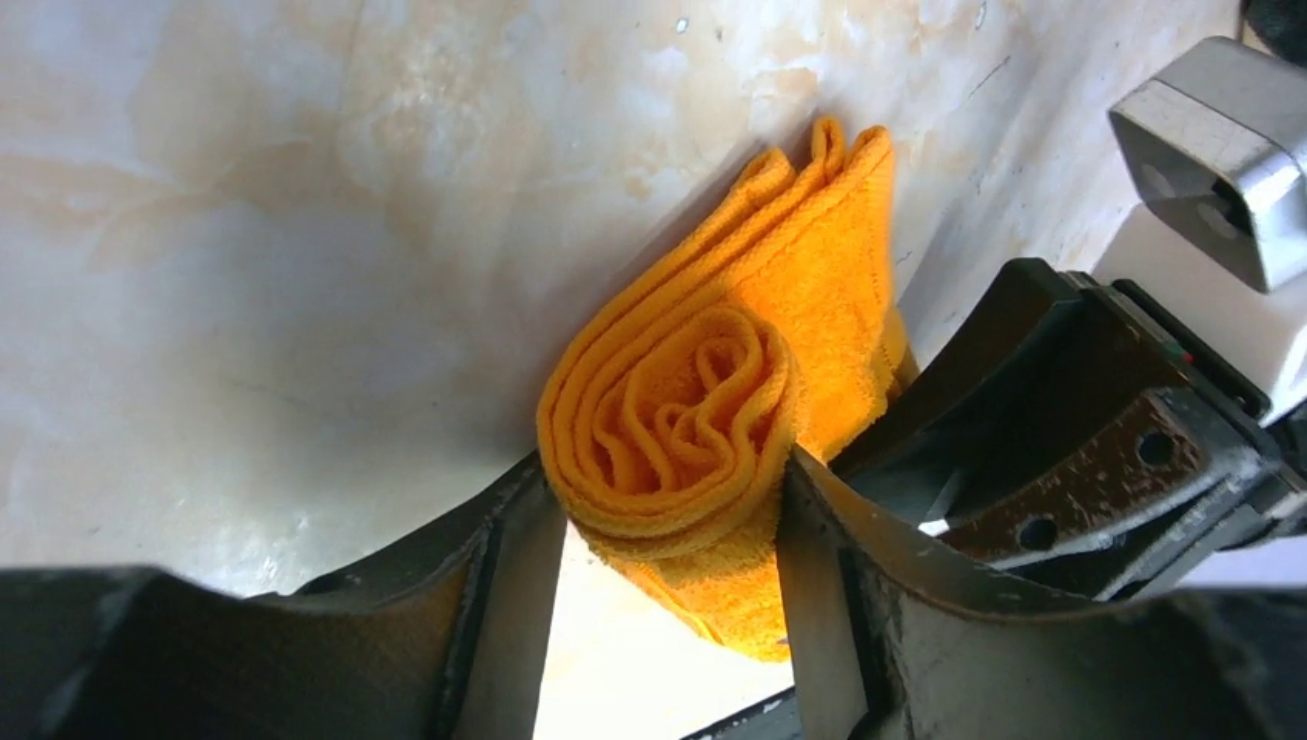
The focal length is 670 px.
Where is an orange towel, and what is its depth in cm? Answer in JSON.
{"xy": [737, 361], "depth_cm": 13.3}
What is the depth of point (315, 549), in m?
0.122
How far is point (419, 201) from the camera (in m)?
0.103
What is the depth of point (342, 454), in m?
0.116
